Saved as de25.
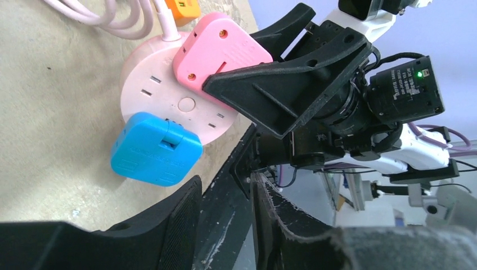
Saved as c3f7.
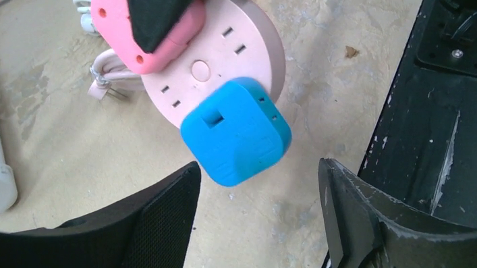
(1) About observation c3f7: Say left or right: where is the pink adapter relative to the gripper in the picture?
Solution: left
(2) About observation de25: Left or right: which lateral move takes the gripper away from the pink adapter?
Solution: right
